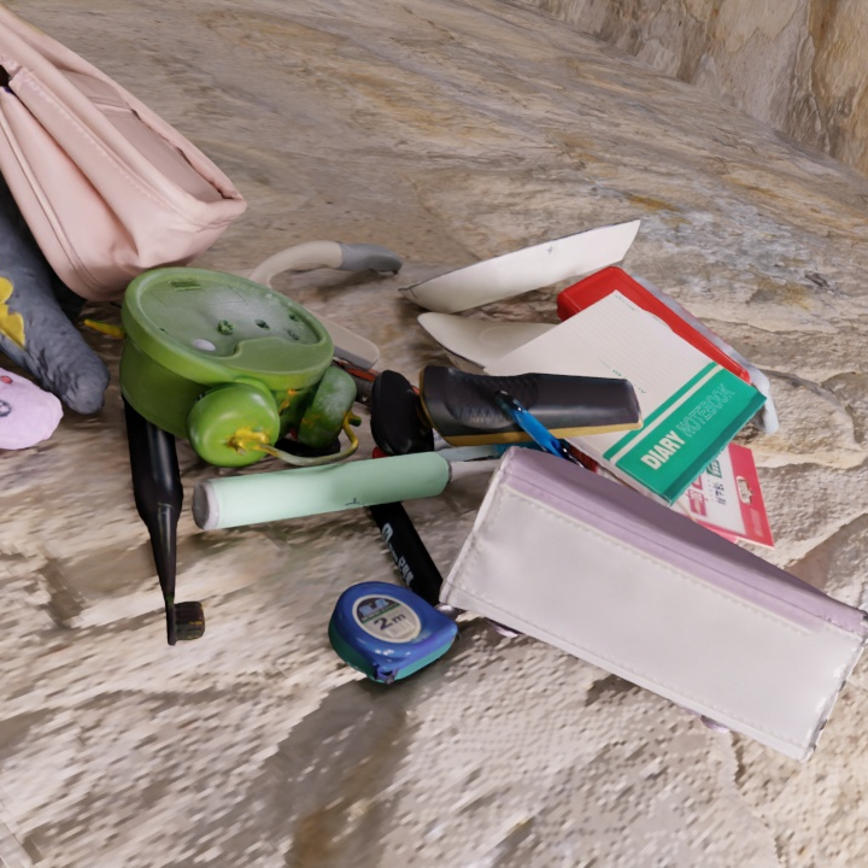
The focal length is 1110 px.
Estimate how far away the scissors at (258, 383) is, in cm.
73.1
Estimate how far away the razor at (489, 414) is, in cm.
67.8
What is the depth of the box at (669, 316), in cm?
98.1
